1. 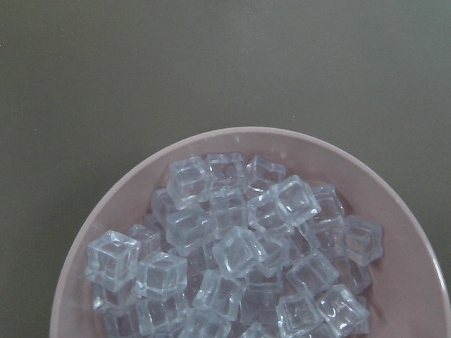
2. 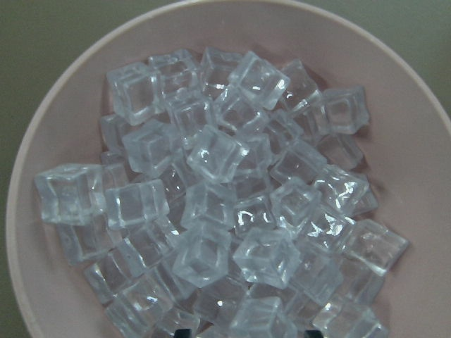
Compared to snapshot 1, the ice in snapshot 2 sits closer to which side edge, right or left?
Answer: right
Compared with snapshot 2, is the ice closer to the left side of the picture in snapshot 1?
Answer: yes
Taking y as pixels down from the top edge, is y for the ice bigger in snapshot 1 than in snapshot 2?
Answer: yes
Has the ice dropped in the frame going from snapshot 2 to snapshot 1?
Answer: yes
